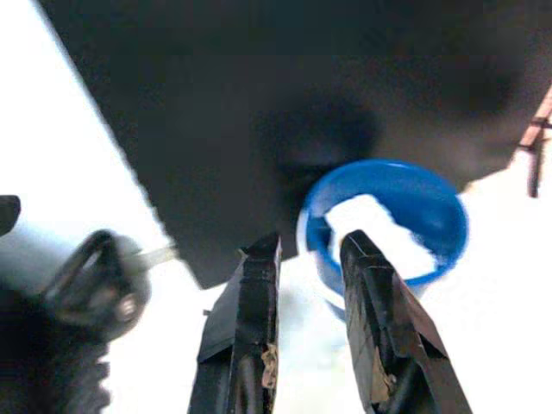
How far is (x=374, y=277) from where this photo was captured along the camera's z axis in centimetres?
8.0

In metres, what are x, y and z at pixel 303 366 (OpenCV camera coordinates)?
(0.056, 0.344, 0.730)

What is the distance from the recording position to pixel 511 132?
891 millimetres

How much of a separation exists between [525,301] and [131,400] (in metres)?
0.885

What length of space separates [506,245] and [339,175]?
502mm

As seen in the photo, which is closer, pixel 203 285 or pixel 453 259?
pixel 453 259

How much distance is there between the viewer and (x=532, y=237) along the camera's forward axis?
870 mm

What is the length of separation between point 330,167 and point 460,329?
1.456ft

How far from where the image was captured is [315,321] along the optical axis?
78.7 cm

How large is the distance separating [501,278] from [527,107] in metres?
0.414

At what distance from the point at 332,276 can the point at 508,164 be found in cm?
72.2

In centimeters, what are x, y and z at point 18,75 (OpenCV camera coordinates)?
(-38.4, -18.9, 52.1)

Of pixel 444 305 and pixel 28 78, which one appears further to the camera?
pixel 444 305

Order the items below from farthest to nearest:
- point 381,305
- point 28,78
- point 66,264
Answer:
point 66,264 → point 28,78 → point 381,305

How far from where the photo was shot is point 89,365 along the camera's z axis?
79.6 cm

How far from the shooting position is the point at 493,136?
867mm

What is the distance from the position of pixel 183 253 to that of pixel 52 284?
263mm

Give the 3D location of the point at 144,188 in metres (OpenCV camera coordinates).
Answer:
(-0.218, -0.023, 0.579)

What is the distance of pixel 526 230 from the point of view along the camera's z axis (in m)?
0.884

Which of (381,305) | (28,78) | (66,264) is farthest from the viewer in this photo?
(66,264)

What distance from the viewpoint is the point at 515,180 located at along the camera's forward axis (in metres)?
0.992

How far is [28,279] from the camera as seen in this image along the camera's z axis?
81.2 cm

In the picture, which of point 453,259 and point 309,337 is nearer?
point 453,259
